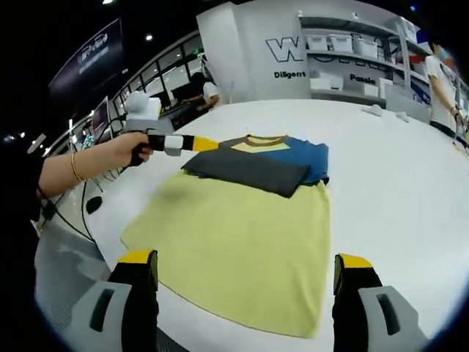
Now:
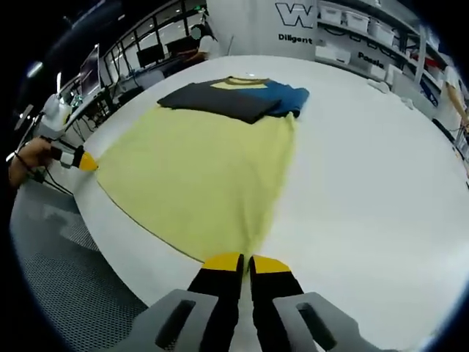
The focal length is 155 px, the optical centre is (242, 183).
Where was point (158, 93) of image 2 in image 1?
hidden
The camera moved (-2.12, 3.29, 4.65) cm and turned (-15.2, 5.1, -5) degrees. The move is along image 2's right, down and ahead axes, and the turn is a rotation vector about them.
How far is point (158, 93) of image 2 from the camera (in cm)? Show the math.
In image 1: hidden, so can't triangulate
Depth by eye ~ 42.2 cm
